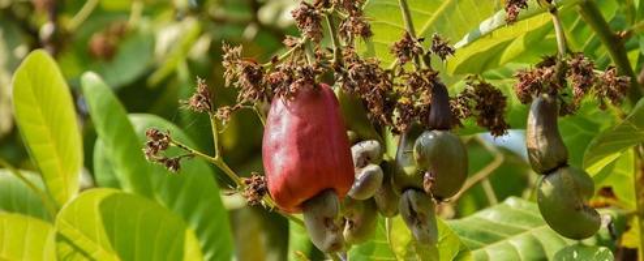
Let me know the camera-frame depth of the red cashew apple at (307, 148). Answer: 1025 millimeters
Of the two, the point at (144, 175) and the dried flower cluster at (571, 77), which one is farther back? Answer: The point at (144, 175)
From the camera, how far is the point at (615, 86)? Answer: 1067 millimeters
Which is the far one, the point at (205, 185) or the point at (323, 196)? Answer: The point at (205, 185)
